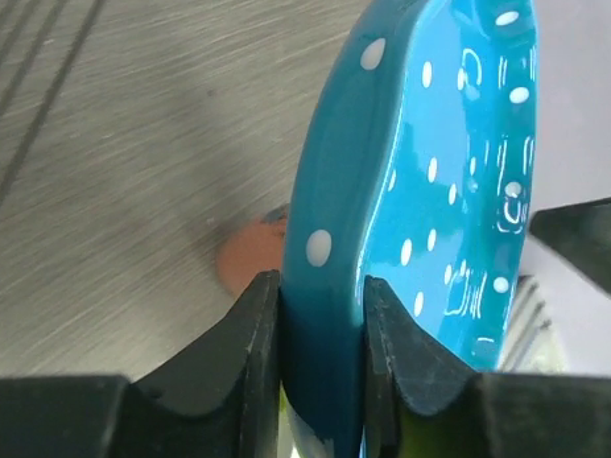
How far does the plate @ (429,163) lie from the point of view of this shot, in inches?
7.9 inches
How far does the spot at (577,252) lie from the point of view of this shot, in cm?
24.9 centimeters
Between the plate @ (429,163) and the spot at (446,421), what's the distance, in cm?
16.4 centimeters
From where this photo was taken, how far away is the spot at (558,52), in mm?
608 millimeters
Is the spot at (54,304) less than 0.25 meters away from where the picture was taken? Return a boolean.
false
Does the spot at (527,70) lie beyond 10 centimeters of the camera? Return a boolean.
true
